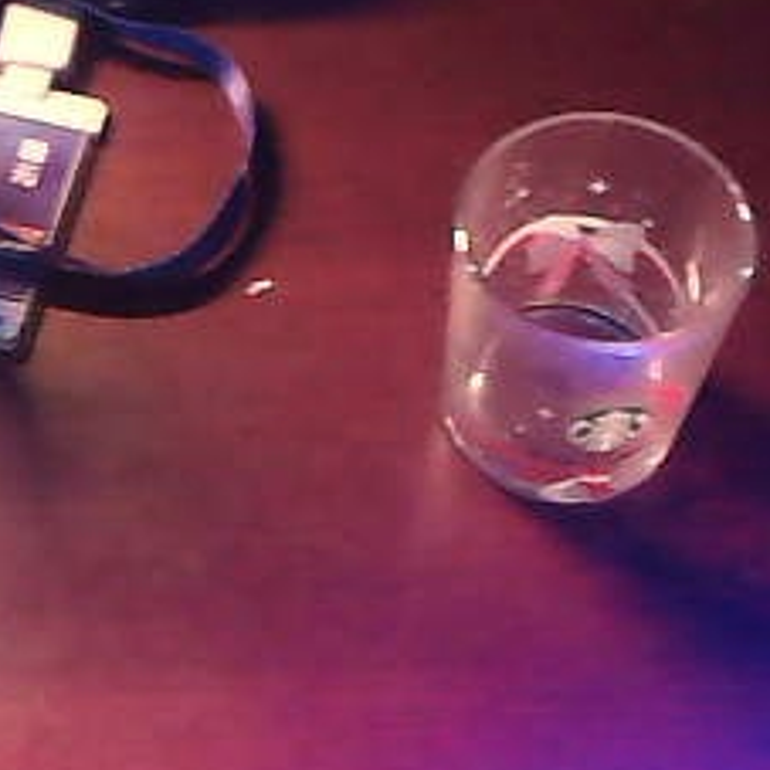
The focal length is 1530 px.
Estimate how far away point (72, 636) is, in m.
0.44
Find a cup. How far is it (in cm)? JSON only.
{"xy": [602, 262], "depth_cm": 44.8}
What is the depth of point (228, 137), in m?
0.53
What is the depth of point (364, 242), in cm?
50.9
